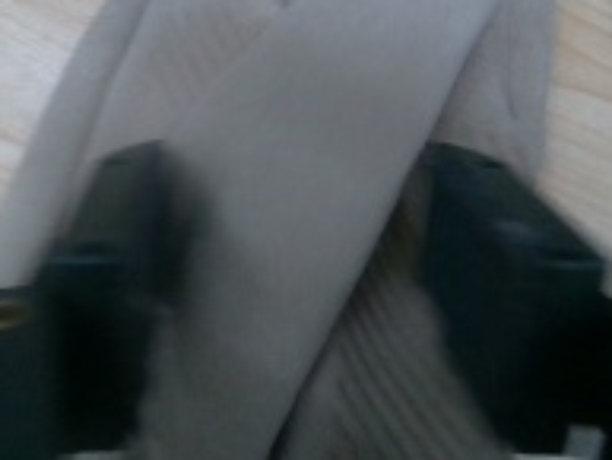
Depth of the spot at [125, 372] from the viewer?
Depth: 7.0 cm.
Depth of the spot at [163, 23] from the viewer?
Depth: 11.2 cm.
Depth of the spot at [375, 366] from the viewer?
Depth: 9.4 cm.
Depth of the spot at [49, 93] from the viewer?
Depth: 11.7 cm.
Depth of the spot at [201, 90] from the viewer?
Depth: 10.6 cm.
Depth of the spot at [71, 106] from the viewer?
Depth: 10.6 cm.
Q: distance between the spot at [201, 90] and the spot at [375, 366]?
Roughly 4.9 cm.
